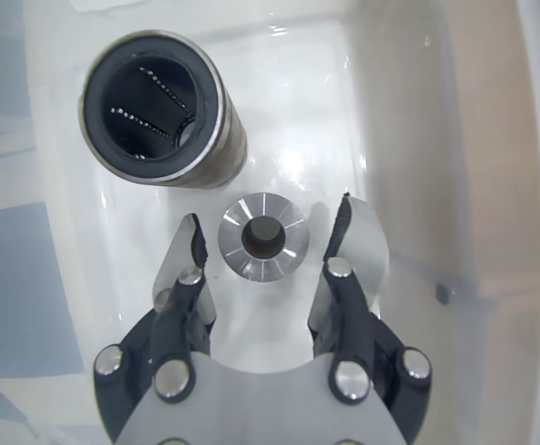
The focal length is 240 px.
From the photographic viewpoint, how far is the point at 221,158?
9.8 centimetres

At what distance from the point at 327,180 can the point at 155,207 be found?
0.363ft

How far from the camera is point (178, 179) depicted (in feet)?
0.271

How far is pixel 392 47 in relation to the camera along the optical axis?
101mm

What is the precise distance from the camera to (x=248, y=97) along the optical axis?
14.3cm

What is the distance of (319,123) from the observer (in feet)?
0.471

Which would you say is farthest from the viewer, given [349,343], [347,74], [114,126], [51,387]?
[51,387]

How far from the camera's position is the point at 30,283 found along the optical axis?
0.523 ft

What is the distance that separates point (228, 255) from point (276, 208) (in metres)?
0.029

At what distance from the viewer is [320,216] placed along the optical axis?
150mm

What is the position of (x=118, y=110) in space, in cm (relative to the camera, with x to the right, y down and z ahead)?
(-5.8, -4.2, 8.8)

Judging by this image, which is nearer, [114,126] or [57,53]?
[114,126]

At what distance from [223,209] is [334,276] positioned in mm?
88

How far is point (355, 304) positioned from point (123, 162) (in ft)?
0.297

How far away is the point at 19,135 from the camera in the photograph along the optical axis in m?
0.147

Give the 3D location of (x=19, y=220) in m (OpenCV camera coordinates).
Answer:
(-0.170, -0.001, 0.154)

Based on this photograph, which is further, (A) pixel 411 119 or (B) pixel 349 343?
(A) pixel 411 119

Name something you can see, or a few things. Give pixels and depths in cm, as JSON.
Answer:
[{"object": "larger steel cylinder bearing", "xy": [160, 119], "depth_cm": 11.1}, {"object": "small silver cone-shaped sleeve", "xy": [287, 225], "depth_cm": 9.9}]
